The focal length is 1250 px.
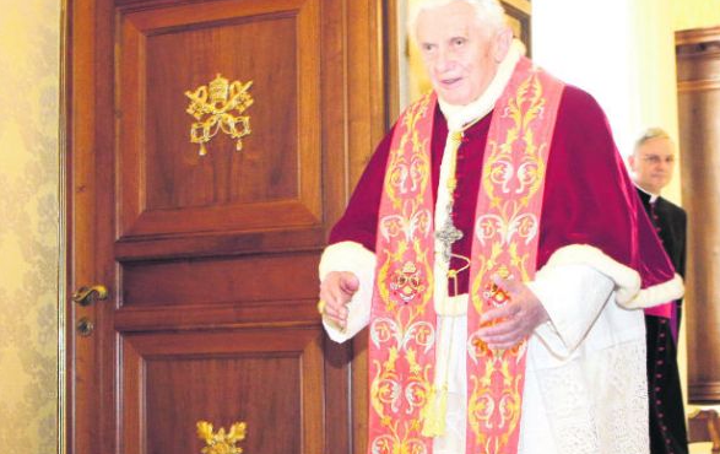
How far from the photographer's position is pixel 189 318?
3.84 m

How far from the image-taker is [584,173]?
2.67 meters

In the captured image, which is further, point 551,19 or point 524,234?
point 551,19

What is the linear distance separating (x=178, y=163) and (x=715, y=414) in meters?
1.80

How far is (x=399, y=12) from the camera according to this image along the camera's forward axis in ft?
12.1

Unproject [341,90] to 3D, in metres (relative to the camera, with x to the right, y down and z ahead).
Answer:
(-0.05, -0.40, 3.68)

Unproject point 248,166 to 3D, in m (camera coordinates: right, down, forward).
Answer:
(-0.34, -0.18, 3.80)

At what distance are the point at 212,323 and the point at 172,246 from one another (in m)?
0.28

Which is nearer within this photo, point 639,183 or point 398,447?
point 398,447

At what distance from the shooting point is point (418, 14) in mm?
2827

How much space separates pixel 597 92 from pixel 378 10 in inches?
31.0

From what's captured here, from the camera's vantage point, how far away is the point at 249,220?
377 cm

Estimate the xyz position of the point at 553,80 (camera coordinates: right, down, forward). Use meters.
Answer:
(0.43, -0.33, 2.82)

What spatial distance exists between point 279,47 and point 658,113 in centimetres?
118

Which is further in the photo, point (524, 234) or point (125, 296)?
point (125, 296)

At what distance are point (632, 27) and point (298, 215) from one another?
1.24 metres

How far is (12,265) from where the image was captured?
412 cm

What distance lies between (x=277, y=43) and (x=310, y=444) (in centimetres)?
120

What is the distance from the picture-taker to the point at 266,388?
146 inches

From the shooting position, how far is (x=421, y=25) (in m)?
2.79

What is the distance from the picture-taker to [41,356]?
4203mm
